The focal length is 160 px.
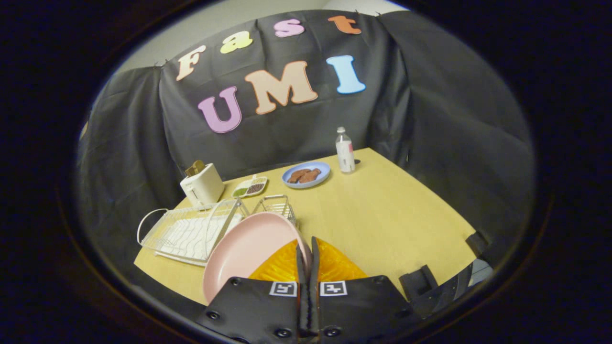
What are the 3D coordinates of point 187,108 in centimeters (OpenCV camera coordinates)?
(-83.8, -55.3, 72.2)

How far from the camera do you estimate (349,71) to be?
25.75 inches

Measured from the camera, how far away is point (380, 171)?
0.57 meters

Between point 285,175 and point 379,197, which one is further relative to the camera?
point 285,175

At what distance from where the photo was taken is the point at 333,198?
19.43 inches

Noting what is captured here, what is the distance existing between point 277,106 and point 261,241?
81.7cm

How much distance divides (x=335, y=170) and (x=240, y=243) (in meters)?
0.53

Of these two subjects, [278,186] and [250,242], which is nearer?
[250,242]

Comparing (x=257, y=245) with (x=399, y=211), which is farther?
(x=399, y=211)

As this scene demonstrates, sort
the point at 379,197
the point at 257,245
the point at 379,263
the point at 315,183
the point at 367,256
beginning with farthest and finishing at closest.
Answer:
the point at 315,183
the point at 379,197
the point at 367,256
the point at 379,263
the point at 257,245

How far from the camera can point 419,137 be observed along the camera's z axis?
2.458 feet

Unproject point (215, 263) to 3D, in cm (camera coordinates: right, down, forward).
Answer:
(-14.6, 15.2, 17.7)

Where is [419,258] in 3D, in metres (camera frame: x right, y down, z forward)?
(0.223, 0.187, 0.216)

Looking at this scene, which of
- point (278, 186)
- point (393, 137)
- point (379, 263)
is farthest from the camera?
point (393, 137)

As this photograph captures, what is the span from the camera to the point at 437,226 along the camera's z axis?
0.26 m

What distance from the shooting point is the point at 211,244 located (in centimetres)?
35.2

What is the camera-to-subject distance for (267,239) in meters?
0.20

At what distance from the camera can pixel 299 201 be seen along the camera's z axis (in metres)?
0.53

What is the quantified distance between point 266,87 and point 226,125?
362 millimetres

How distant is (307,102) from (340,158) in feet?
1.49

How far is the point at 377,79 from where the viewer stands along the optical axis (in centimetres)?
63.5

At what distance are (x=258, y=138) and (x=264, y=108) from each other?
0.21 m

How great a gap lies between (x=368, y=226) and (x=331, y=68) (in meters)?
0.89
